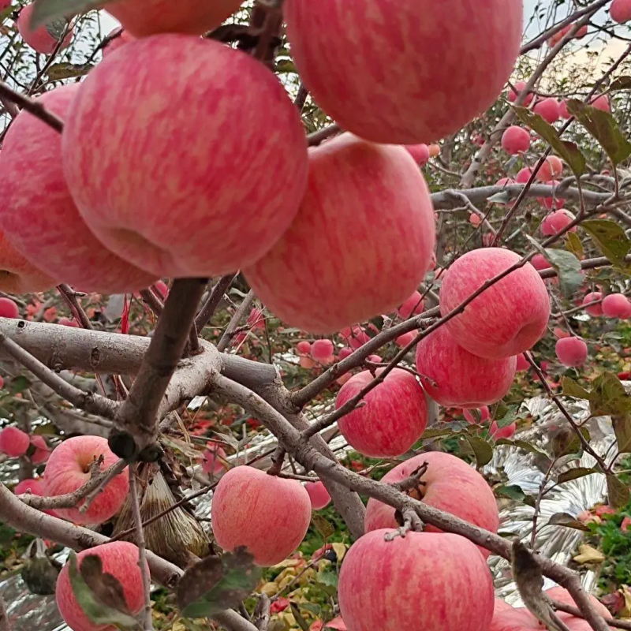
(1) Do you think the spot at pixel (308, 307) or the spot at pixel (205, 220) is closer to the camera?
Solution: the spot at pixel (205, 220)
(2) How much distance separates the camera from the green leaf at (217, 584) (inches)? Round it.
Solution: 28 inches
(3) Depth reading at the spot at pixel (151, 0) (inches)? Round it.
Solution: 24 inches
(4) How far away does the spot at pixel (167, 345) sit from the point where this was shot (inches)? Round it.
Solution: 27 inches
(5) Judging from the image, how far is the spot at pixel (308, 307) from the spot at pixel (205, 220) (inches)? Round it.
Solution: 6 inches
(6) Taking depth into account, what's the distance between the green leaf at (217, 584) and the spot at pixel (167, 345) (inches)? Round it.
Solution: 7 inches
